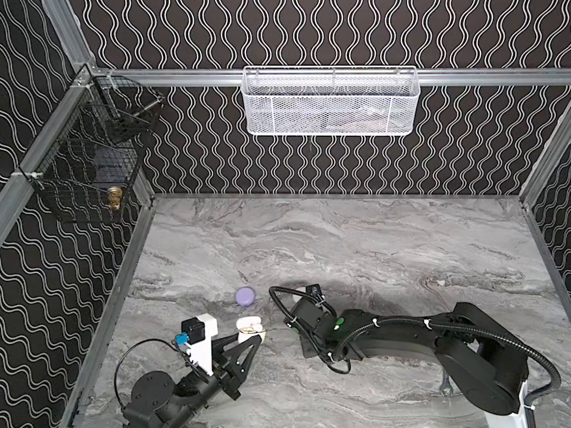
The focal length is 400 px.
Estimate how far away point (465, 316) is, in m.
0.531
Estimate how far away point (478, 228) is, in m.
1.163
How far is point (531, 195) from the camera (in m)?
1.227
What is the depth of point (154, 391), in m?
0.553
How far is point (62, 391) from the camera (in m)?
0.877
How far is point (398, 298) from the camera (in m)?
1.011
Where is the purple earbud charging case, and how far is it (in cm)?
(245, 296), 100.4 cm
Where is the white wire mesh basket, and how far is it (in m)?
(305, 101), 1.038 m
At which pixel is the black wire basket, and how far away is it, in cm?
(86, 167), 95.8 cm
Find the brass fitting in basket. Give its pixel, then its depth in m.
(114, 193), 0.831 m
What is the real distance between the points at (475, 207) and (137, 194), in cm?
103.3
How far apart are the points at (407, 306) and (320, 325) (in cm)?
34.4
